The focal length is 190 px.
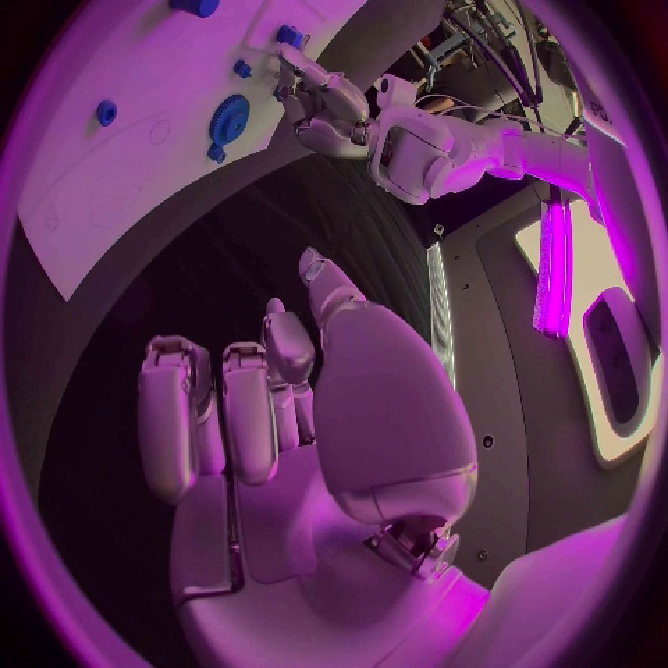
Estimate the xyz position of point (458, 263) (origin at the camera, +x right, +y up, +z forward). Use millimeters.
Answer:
(1779, 768, 2141)

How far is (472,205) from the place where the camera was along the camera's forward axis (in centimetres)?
221.3

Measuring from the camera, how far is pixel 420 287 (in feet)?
6.694

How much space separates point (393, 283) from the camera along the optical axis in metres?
1.462

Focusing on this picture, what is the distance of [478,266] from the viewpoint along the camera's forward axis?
1.835 metres

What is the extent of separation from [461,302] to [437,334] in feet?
1.444

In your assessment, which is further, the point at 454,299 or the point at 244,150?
the point at 454,299

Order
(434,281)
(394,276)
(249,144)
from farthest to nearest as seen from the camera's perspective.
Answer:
1. (434,281)
2. (394,276)
3. (249,144)

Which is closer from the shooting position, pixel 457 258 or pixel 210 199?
pixel 210 199

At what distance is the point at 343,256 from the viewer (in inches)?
40.07

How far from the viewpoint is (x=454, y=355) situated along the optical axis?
1.572 metres

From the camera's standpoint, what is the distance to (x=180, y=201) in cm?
20.6

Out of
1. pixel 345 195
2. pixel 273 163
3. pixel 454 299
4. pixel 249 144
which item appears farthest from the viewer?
pixel 454 299

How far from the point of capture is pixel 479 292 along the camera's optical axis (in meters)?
1.656

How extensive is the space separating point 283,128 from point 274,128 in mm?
68

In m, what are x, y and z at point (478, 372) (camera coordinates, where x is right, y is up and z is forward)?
(1.291, -0.271, 1.304)

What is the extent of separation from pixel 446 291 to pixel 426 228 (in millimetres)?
1038

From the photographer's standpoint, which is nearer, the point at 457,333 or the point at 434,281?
the point at 457,333

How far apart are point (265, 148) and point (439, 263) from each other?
9.291ft

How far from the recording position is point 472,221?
2289mm

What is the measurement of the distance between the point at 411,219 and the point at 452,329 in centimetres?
166.2

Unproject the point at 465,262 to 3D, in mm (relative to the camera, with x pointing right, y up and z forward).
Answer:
(1824, 762, 2040)

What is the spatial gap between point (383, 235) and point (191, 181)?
5.402 feet
